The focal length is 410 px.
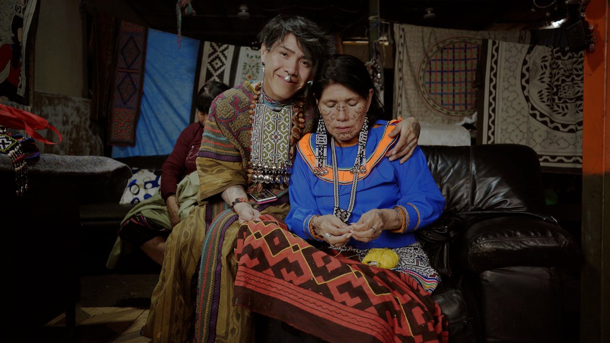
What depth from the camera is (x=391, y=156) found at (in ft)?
6.21

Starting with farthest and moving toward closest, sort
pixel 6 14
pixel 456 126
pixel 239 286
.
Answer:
1. pixel 456 126
2. pixel 6 14
3. pixel 239 286

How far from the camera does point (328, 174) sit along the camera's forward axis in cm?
193

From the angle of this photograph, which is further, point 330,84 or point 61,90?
point 61,90

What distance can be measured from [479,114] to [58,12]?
444 centimetres

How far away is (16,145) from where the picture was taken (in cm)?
166

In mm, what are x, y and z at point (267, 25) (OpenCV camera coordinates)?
(-191, -734, 2057)

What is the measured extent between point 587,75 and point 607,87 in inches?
5.8

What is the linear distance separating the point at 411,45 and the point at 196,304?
12.3 ft

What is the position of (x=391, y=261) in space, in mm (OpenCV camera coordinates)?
(362, 374, 1698)

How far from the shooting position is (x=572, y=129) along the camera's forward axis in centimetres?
416

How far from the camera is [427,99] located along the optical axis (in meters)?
4.54

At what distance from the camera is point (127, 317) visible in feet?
9.16

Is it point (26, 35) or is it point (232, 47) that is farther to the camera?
point (232, 47)

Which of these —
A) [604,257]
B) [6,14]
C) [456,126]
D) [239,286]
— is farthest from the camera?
[456,126]

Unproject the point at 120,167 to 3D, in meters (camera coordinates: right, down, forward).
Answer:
(-1.00, -0.02, 2.22)

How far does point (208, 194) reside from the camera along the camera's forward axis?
80.0 inches

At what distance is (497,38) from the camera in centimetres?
470

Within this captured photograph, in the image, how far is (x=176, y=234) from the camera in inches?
74.7

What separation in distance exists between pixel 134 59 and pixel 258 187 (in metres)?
3.26

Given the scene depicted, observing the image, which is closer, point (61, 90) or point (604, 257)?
point (604, 257)

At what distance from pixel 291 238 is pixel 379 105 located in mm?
936

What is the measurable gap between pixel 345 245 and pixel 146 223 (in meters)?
1.64
